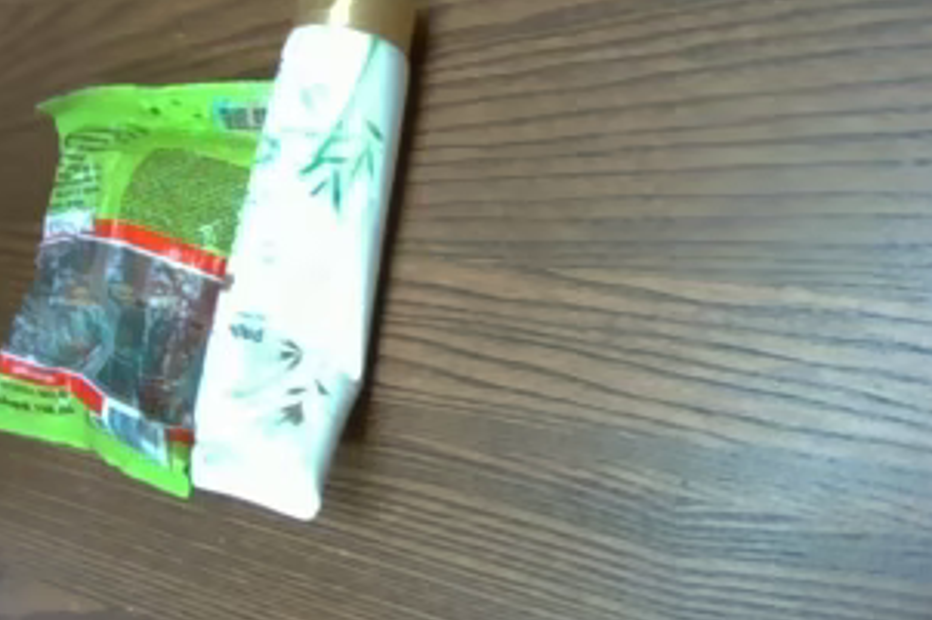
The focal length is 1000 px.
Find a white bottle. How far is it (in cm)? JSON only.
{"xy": [297, 306], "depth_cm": 36.9}
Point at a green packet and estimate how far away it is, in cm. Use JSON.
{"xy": [91, 387], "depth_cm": 42.0}
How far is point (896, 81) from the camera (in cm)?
33.2
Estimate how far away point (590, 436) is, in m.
0.35
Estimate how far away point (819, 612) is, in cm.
30.8
